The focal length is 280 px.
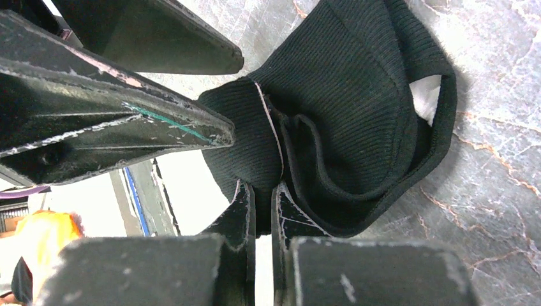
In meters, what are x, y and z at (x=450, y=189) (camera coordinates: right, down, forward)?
(0.071, 0.014, 0.108)

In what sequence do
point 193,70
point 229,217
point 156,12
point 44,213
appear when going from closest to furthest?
point 229,217, point 156,12, point 193,70, point 44,213

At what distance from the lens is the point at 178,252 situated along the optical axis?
3.3 centimetres

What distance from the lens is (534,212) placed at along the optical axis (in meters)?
0.092

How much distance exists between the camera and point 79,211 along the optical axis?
18.81 inches

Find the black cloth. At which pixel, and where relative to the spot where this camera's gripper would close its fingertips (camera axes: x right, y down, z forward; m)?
[357,95], offset (0.039, -0.042, -0.032)

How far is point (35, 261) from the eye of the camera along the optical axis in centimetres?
46.4

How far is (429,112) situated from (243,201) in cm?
8.2

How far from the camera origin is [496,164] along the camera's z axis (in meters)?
0.097

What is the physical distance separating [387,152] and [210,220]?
0.154m

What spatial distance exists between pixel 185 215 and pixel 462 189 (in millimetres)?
208

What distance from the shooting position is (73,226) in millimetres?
484

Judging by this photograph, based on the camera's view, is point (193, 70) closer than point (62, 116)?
No

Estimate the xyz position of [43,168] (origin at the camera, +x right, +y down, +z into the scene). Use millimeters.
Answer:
(-89, 6, 107)

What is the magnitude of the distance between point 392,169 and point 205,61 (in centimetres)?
9.9

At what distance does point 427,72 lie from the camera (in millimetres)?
104

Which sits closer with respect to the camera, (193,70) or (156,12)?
(156,12)

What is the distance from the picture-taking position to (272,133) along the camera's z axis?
0.133 m
